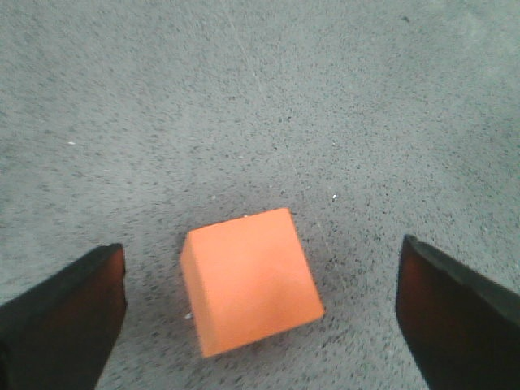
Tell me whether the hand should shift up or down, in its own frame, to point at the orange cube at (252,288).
down
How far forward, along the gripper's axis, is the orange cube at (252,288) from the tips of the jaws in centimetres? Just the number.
7.2
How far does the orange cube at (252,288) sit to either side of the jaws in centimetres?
0.3 left
